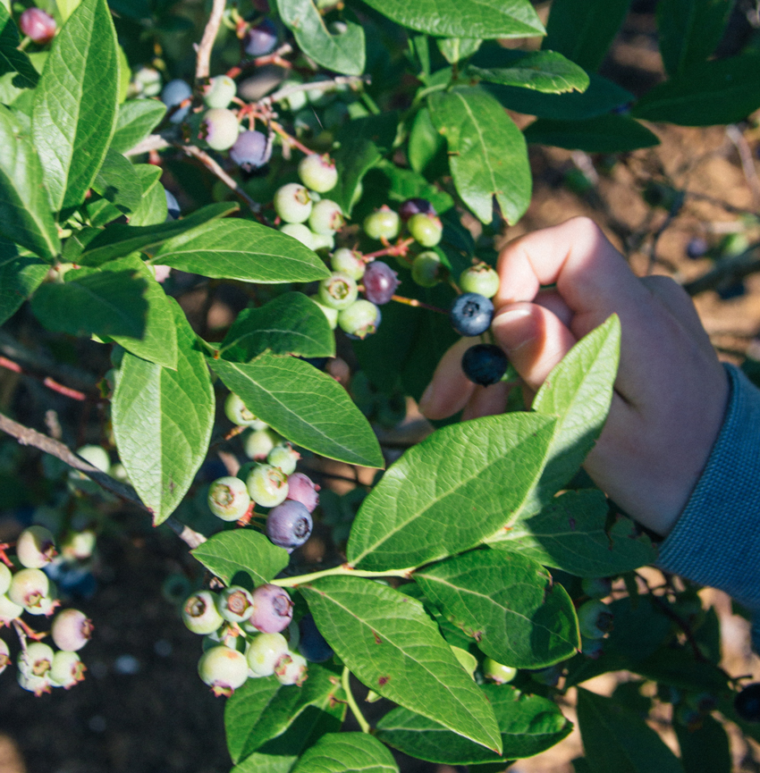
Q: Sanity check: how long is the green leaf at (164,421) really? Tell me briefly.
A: Roughly 56 millimeters at its longest.
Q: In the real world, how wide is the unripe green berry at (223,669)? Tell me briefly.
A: I'd estimate 13 millimeters.
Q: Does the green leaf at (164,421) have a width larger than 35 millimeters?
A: No
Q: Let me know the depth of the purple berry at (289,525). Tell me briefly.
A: Somewhere near 266 millimeters.
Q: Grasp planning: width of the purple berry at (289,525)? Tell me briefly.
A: Looks like 13 millimeters.
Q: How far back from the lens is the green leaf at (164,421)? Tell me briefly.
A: The green leaf at (164,421) sits about 243 millimeters away.
